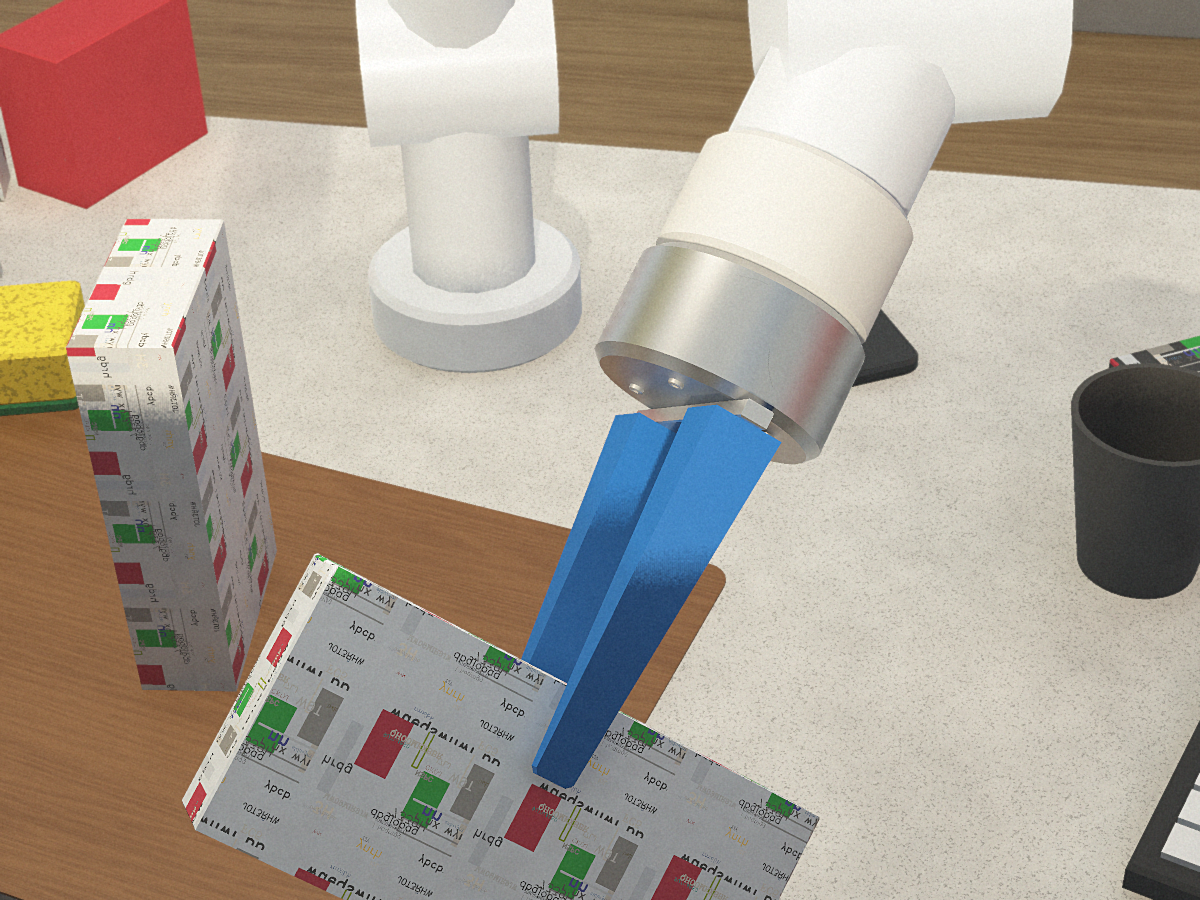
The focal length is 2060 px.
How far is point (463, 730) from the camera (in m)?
0.598
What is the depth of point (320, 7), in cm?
358.8
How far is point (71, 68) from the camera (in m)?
1.121
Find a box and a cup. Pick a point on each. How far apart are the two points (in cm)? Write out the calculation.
Box: pixel (445, 781), depth ≈ 59.7 cm
Cup: pixel (1133, 494), depth ≈ 83.4 cm
Difference across the image ≈ 27.2 cm
Depth difference = 83.4 - 59.7 = 23.7 cm
Straight-line distance = √(difference across the image² + depth difference²) = √(27.2² + 23.7²) = 36.1 cm
